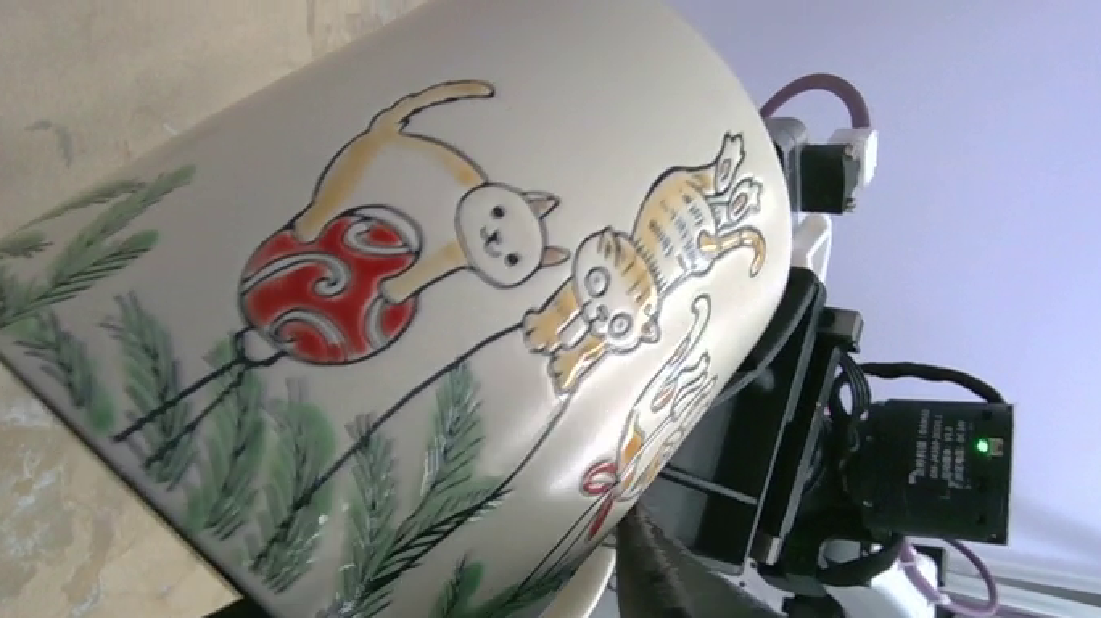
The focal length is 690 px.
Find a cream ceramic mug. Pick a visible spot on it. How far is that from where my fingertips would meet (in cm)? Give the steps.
Where the fingertips would meet: pixel (517, 506), depth ≈ 14.8 cm
Cream ceramic mug: pixel (385, 325), depth ≈ 8.3 cm
Ahead = object depth − fingertip depth = 8.3 − 14.8 = -6.5 cm
Right of the fingertips ≈ -1.2 cm
Down from the fingertips ≈ -3.2 cm
Total distance = √(ahead² + right² + down²) = √((-6.5)² + (-1.2)² + (-3.2)²) = 7.3 cm
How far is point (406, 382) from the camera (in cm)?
8.3
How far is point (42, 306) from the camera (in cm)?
7.6
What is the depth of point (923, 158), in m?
0.629
